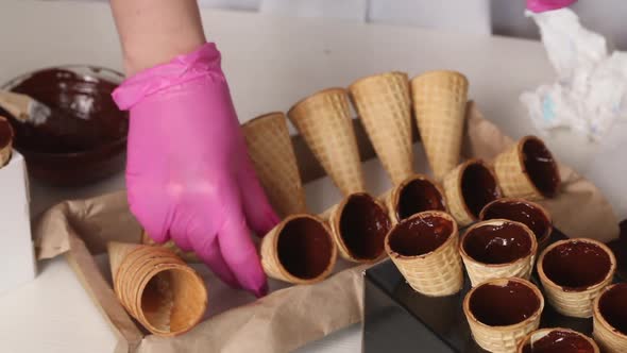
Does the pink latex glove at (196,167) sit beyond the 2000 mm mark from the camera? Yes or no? No
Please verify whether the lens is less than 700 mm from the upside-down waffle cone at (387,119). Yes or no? No
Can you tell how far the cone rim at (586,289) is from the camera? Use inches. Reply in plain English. The cone rim at (586,289) appears at a camera distance of 31.2 in.
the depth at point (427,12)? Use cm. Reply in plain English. The estimated depth of point (427,12) from the camera is 128.2 cm.
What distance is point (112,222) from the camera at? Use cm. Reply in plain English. Point (112,222) appears at a camera distance of 98.8 cm.
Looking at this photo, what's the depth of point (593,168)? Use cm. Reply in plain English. The z-distance from the camera to point (593,168) is 110.1 cm.
